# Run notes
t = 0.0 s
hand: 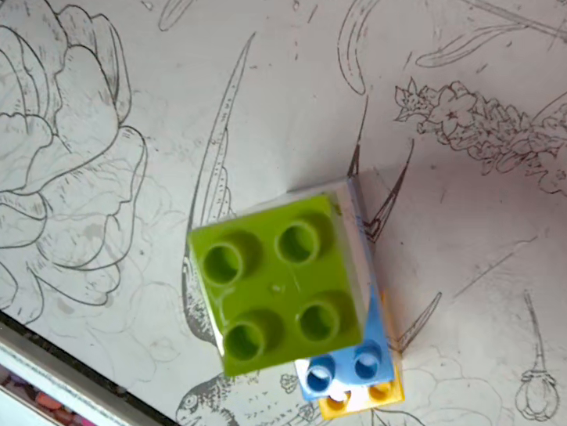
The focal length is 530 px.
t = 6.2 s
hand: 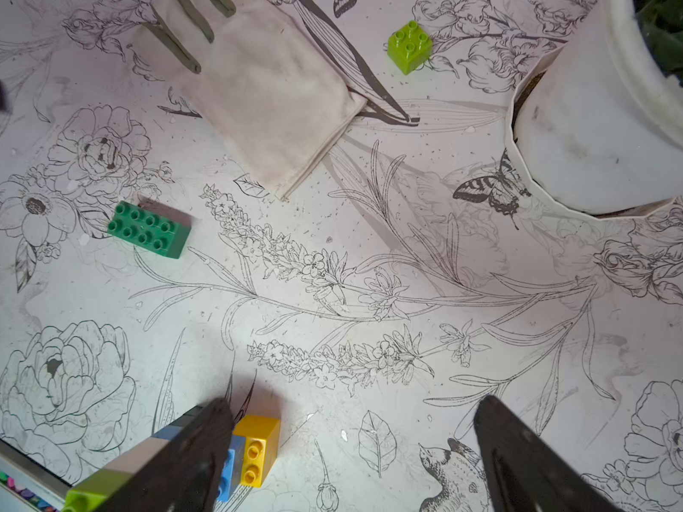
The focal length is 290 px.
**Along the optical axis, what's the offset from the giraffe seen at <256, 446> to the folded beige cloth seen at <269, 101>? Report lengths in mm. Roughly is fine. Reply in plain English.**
74 millimetres.

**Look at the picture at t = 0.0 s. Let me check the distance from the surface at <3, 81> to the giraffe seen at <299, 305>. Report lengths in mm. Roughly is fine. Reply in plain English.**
Just about 196 millimetres.

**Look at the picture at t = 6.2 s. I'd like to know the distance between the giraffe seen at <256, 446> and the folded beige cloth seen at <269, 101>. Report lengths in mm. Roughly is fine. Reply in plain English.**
I get 291 millimetres.

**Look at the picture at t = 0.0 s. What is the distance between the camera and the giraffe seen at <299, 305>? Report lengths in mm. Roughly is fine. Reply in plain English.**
113 millimetres.

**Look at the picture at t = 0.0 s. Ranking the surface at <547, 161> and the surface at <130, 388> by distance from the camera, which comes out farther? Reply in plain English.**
The surface at <130, 388>, I'd say.

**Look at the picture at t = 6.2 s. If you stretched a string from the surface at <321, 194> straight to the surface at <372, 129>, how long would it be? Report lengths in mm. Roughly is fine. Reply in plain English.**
Best guess: 81 millimetres.

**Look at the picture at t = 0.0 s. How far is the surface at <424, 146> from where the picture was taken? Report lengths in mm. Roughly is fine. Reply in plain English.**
About 217 millimetres from the camera.

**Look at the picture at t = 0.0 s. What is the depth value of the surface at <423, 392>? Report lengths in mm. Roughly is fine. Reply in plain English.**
Maybe 227 millimetres.

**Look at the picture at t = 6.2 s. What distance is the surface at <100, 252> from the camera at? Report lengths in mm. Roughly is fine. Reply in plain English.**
Roughly 297 millimetres from the viewpoint.

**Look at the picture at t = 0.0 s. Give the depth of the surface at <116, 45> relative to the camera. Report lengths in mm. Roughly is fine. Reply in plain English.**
Roughly 239 millimetres from the viewpoint.

